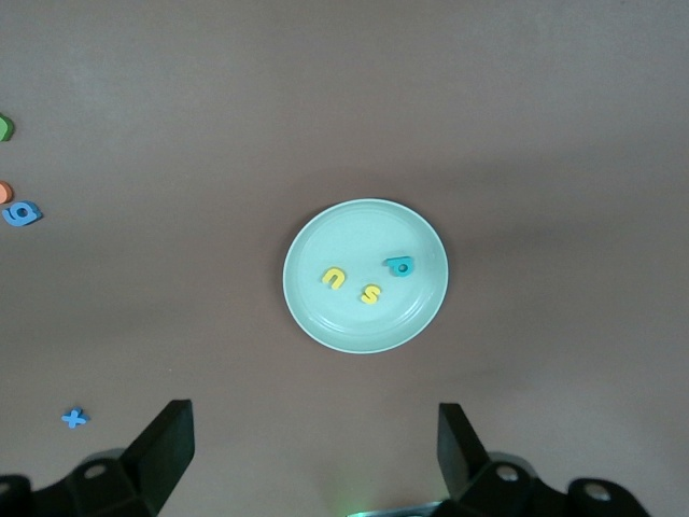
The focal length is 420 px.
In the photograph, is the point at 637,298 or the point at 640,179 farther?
the point at 637,298

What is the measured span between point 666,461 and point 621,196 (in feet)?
1.53

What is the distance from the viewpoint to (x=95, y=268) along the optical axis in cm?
49.3

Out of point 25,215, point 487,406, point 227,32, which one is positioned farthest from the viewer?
point 487,406

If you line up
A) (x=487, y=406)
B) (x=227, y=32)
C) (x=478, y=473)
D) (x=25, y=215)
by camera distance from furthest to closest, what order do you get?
1. (x=487, y=406)
2. (x=25, y=215)
3. (x=227, y=32)
4. (x=478, y=473)

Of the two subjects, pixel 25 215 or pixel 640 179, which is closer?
pixel 25 215

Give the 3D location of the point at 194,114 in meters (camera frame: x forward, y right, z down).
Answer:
(0.446, -0.164, -0.156)

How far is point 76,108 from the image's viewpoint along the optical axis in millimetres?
435

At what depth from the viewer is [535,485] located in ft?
0.34

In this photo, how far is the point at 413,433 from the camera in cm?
61.0

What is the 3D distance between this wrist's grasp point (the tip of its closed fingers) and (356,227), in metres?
0.35

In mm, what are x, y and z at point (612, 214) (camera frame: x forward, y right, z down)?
(517, 332, -57)

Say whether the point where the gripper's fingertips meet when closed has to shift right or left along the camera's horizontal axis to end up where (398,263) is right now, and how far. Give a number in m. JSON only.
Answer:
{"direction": "right", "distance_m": 0.074}

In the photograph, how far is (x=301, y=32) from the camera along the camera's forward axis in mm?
427

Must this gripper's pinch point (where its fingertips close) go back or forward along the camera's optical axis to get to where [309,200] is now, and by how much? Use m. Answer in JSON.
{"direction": "forward", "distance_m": 0.321}

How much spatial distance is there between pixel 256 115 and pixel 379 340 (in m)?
0.31

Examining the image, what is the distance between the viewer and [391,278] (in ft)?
1.71

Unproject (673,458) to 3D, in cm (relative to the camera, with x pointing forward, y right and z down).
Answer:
(66.4, 52.4, 31.8)

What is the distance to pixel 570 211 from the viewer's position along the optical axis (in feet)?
1.68

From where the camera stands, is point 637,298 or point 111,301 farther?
point 637,298

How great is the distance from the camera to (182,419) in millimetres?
139

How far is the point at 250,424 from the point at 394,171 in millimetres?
398

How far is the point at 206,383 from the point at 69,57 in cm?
40.7

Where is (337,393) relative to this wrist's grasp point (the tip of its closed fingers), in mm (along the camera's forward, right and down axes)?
(413, -3, 125)

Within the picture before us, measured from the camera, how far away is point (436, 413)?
600 mm

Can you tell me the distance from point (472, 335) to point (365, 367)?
15.0 centimetres

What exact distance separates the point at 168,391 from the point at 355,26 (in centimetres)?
50.4
